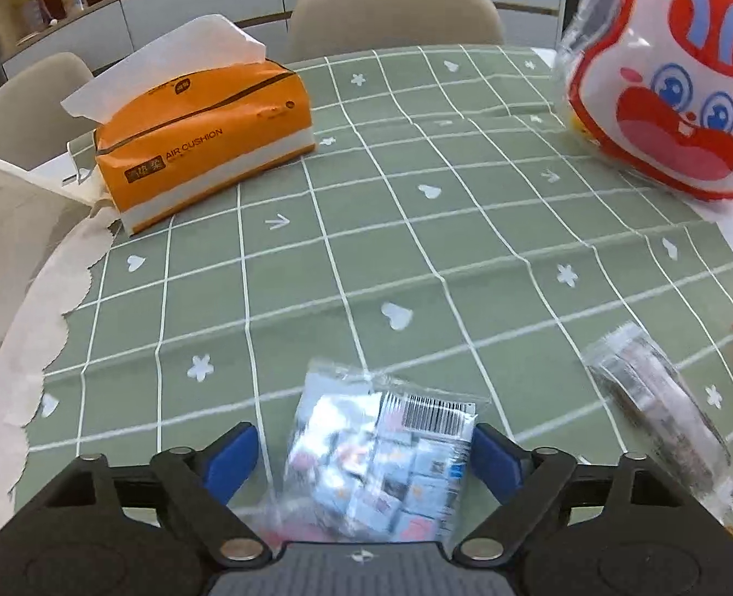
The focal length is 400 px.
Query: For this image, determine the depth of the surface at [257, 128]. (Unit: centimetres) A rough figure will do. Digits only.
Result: 26
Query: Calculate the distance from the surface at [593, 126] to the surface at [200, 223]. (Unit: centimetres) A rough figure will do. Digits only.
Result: 31
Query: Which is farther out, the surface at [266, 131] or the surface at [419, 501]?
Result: surface at [266, 131]
